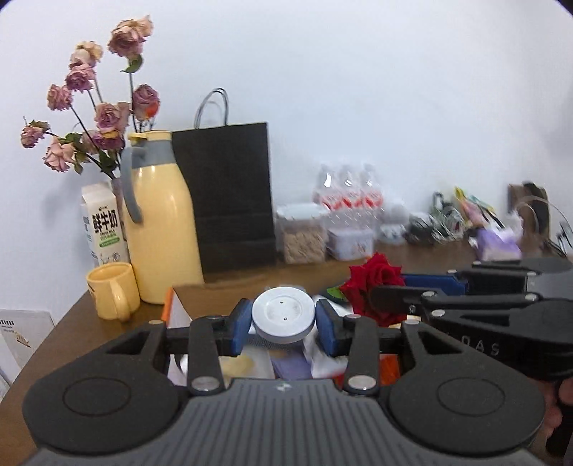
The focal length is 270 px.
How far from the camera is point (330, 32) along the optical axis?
597mm

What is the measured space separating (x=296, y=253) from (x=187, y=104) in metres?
0.470

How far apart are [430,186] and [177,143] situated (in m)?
0.762

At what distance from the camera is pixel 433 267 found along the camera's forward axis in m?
0.550

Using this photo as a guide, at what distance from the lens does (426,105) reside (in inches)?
27.72

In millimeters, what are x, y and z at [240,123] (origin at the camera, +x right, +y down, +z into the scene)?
(-113, -297, 633)

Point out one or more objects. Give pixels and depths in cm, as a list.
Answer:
- milk carton (104, 222): 46.9 cm
- yellow mug (113, 290): 35.8 cm
- white round disc (284, 314): 14.5 cm
- red cardboard box (167, 309): 29.6 cm
- black paper bag (229, 197): 57.2 cm
- yellow thermos jug (161, 219): 41.9 cm

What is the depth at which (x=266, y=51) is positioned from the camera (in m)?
0.590

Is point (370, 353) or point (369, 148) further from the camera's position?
point (369, 148)

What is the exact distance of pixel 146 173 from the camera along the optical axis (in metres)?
0.403

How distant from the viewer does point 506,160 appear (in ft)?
2.687

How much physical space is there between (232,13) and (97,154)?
52.4 centimetres

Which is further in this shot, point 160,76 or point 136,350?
point 160,76

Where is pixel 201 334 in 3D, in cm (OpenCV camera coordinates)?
(-3.1, 3.5, 9.0)

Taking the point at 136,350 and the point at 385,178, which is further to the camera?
the point at 385,178

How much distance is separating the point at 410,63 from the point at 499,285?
33.24 inches

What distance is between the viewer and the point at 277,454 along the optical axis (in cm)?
3.5

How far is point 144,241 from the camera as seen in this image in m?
0.416
